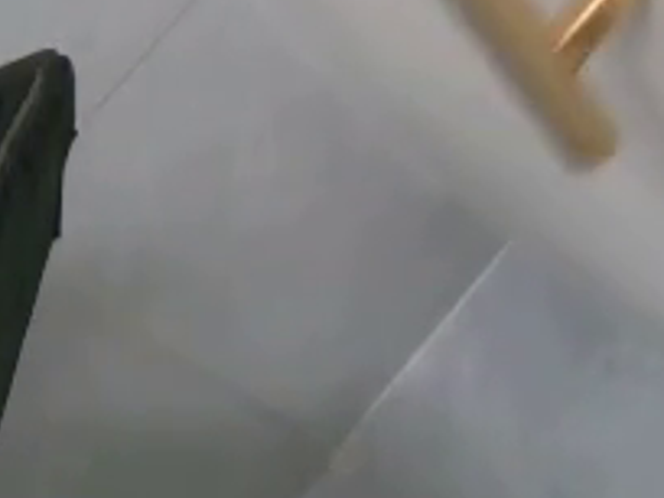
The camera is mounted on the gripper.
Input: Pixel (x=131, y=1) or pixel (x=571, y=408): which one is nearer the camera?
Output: In the comparison between pixel (x=131, y=1) and pixel (x=571, y=408), the closer to the camera is pixel (x=131, y=1).
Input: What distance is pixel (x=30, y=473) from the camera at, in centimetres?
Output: Relative to the camera, pixel (x=30, y=473) sits at a depth of 72.3 centimeters.
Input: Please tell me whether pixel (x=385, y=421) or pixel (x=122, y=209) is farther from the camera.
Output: Of pixel (x=385, y=421) and pixel (x=122, y=209), the camera is farther from pixel (x=385, y=421).
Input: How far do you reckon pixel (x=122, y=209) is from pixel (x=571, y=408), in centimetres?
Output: distance from pixel (x=122, y=209) to pixel (x=571, y=408) is roughly 35.9 centimeters
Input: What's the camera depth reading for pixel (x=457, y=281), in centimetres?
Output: The scene depth at pixel (x=457, y=281) is 83.9 centimeters.
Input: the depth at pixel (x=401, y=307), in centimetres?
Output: Measured from the camera, pixel (x=401, y=307) is 82.5 centimeters away.
